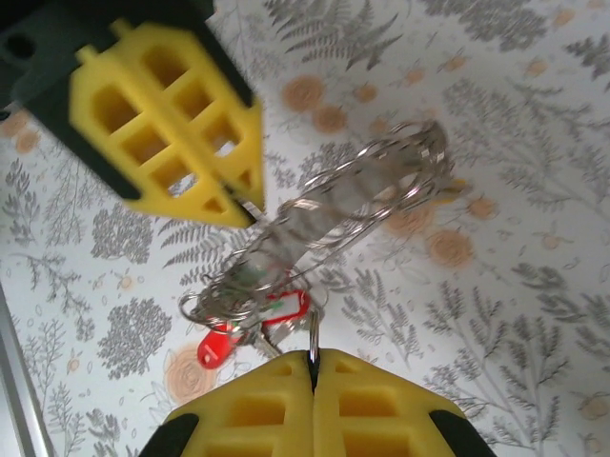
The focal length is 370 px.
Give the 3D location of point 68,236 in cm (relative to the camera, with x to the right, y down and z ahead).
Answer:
(-21.7, 0.8, 33.4)

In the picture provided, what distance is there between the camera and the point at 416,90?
12.32 inches

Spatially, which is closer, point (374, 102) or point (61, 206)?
point (374, 102)

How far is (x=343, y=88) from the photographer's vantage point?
330mm

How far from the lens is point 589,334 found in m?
0.222

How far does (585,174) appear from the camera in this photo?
25.7cm

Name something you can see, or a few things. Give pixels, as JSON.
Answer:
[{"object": "keyring", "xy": [289, 307]}]

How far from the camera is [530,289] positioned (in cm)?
23.8

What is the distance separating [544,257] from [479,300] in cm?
5.2

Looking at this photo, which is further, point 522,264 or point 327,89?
point 327,89

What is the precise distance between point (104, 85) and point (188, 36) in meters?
0.026

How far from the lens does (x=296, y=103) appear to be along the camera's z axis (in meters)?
0.335

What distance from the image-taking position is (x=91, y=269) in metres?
0.316

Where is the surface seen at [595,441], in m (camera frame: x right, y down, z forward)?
(0.159, 0.118, 0.204)

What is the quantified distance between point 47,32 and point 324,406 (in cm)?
10.5

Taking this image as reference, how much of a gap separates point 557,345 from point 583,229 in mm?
80

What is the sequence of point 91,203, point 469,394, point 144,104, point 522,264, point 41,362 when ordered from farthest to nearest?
point 91,203
point 41,362
point 522,264
point 469,394
point 144,104

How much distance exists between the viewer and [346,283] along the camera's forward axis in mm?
266
